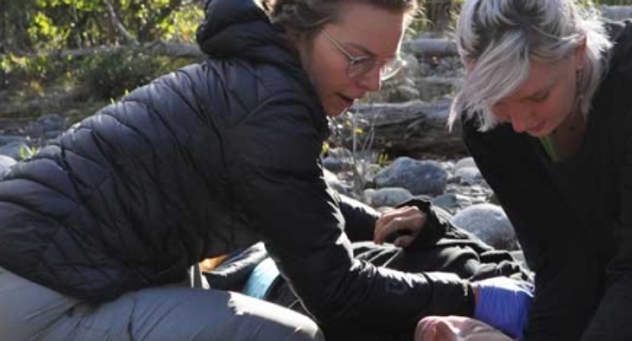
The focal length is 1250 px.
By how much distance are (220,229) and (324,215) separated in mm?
346

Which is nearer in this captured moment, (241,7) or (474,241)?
(241,7)

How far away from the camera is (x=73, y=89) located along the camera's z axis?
50.4 ft

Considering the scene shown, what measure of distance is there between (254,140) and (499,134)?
81 centimetres

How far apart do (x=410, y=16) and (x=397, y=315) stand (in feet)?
2.98

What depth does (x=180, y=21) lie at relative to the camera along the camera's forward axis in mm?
15237

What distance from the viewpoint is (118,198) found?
361 centimetres

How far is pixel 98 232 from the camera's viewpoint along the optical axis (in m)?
3.60

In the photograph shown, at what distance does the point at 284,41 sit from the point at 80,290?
3.13 ft

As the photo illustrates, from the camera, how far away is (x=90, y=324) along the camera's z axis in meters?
3.57

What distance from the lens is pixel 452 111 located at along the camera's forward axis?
3529 millimetres

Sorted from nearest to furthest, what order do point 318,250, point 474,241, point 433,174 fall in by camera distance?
point 318,250 < point 474,241 < point 433,174

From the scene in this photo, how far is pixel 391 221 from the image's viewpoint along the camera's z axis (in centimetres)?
434

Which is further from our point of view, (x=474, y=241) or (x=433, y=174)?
(x=433, y=174)

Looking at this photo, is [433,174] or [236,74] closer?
[236,74]

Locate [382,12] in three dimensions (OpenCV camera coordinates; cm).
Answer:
(19, -46, 370)

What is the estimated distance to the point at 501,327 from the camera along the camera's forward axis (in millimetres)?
3932

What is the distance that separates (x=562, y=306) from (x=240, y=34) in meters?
1.27

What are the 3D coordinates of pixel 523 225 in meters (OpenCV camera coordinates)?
(0.66, 0.18, 4.03)

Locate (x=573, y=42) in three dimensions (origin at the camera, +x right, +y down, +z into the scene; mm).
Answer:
(671, -334, 3355)

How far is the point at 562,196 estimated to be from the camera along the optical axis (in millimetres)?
3866

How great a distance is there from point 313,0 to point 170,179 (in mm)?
669

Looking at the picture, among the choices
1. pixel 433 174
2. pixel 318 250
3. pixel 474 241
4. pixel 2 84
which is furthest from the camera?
pixel 2 84
